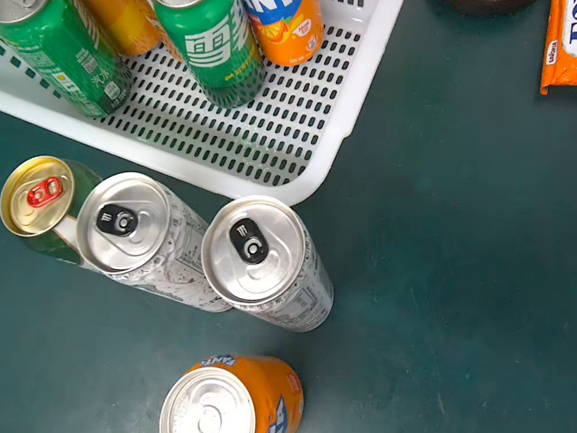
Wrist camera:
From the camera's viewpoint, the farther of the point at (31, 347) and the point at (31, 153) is the point at (31, 153).
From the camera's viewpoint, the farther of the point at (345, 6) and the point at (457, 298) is the point at (345, 6).
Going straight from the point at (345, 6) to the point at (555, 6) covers 19 cm.
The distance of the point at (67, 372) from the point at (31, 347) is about 5 cm.
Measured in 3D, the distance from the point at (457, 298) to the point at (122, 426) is 30 cm.
